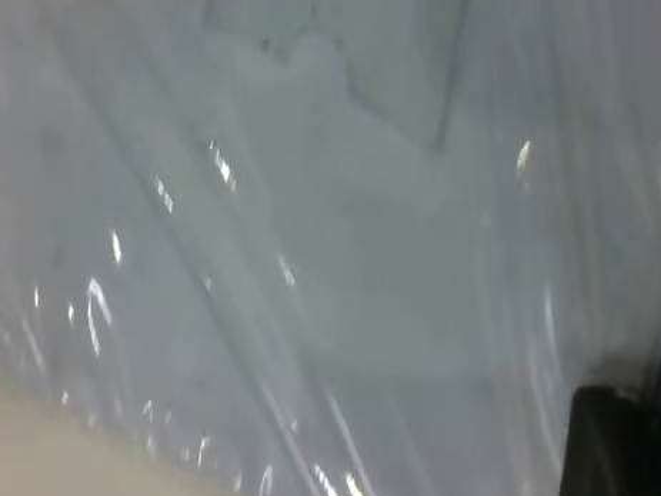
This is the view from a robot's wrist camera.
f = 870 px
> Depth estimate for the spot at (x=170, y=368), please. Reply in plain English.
The estimated depth of the spot at (x=170, y=368) from the camera is 21.7 centimeters.
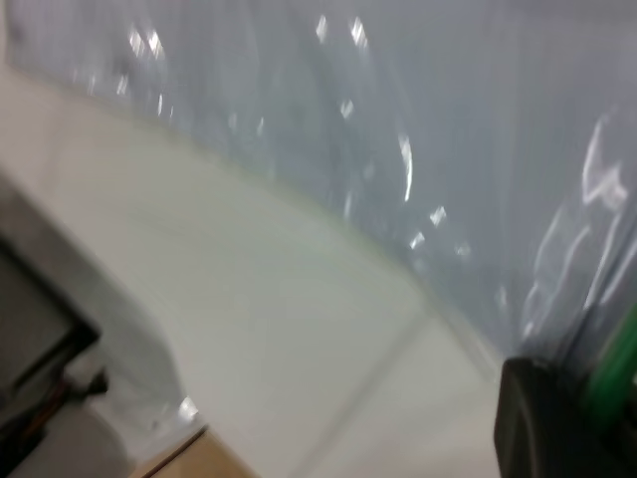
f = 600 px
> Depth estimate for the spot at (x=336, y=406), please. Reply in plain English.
The estimated depth of the spot at (x=336, y=406) from the camera is 25.6 centimeters.
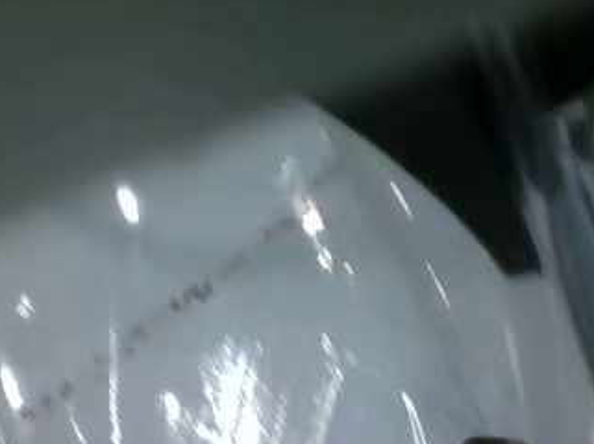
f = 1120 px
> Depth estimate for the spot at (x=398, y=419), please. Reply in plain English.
The estimated depth of the spot at (x=398, y=419) from the camera is 25.6 centimeters.
